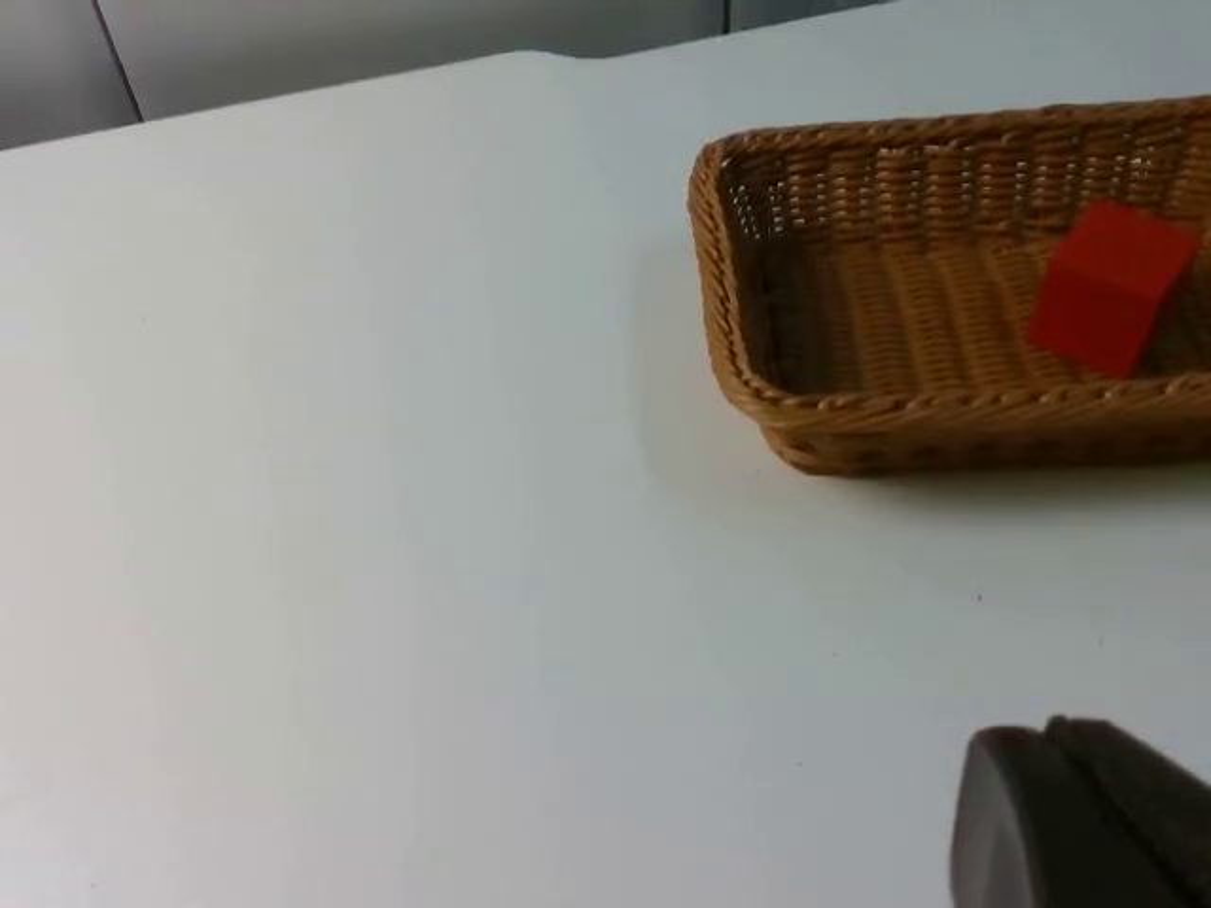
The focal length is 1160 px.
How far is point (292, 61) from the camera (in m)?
0.795
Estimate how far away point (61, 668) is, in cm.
47.5
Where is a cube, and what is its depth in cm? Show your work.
Location: (1111, 288)
Edges: (1070, 360), (1145, 212)
Apparent span = sqrt((1145 - 1070)^2 + (360 - 212)^2) = 166 px
Actual span ≈ 7.4 cm
Distance from the camera = focal length * actual span / apparent span = 1160 * 7.4 / 166 = 51.7 cm
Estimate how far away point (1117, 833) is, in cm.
9.5
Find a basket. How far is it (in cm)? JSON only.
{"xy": [757, 379], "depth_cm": 47.5}
